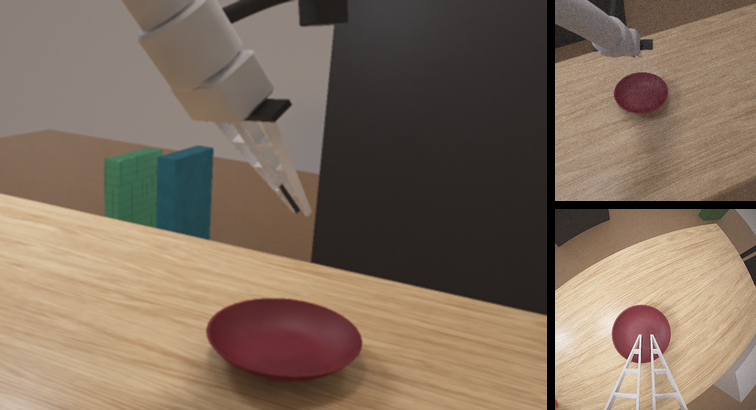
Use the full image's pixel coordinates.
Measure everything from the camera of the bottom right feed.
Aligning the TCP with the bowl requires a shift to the left.
